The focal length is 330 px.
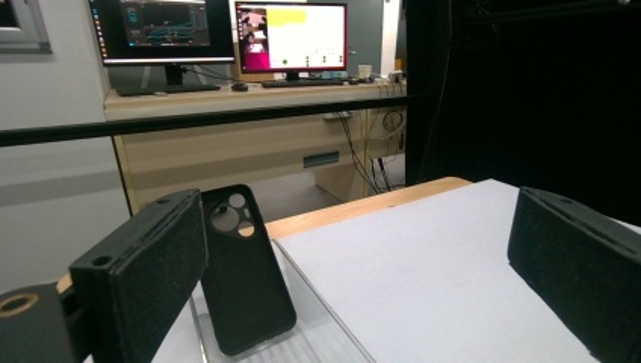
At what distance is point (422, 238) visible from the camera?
1.634 ft

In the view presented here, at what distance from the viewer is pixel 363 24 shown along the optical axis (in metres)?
3.957

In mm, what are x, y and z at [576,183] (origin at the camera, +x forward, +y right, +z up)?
(1241, 982, -13)

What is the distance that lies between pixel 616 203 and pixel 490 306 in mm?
1149

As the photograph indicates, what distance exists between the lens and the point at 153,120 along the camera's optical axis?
1014 millimetres

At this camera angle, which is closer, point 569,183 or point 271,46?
point 569,183

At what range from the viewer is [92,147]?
1208 mm

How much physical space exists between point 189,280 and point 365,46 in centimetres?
436.4

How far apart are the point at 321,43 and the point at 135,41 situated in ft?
3.077

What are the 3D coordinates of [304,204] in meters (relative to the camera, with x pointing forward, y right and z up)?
(2.096, -0.099, -0.157)

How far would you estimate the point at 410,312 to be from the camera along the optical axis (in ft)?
1.166

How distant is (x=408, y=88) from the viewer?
59.98 inches

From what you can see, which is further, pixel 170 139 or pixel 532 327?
pixel 170 139

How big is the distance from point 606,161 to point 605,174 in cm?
4.9

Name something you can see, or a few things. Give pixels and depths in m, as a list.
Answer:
- case (247, 273): 0.336 m
- ribbed tray floor (318, 341): 0.300 m

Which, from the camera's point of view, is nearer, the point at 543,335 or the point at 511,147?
the point at 543,335

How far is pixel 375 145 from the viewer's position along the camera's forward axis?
187.4cm

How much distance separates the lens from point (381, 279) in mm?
410
